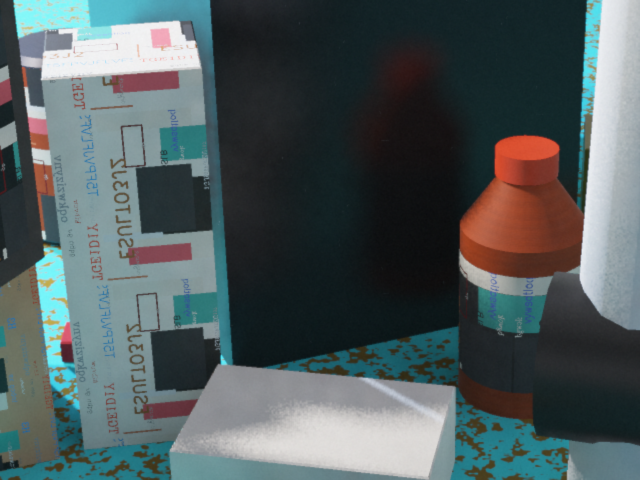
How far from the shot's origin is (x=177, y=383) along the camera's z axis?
0.73 metres

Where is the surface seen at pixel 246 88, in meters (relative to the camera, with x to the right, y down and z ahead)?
(-0.035, -0.073, 0.734)

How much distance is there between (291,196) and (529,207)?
0.12 m

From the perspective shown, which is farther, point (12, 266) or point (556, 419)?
point (12, 266)

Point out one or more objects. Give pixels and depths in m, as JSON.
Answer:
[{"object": "box", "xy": [133, 224], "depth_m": 0.689}]

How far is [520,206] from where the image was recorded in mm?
715

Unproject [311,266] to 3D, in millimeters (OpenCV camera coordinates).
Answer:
(-4, 14, 788)

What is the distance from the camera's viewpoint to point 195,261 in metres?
0.70

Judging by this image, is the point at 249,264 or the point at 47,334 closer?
the point at 249,264

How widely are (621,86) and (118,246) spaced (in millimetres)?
260

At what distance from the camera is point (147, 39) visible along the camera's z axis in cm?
69.6

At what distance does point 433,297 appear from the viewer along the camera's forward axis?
823 millimetres

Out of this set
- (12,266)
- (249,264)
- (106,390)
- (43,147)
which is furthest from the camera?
(43,147)

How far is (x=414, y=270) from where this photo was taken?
2.661 ft

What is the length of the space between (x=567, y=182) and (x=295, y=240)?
0.16m

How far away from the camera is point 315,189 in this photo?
0.77 metres

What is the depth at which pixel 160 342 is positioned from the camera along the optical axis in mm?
717

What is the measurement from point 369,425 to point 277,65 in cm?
18.2
